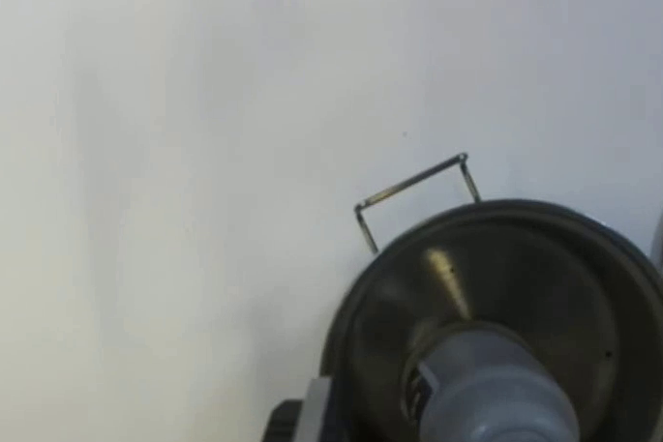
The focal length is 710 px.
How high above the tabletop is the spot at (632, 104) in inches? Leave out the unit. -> 0
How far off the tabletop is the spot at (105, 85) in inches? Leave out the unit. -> 0
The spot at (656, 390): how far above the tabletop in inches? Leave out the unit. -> 1
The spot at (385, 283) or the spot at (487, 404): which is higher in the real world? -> spot at (487, 404)
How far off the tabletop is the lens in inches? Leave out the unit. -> 9
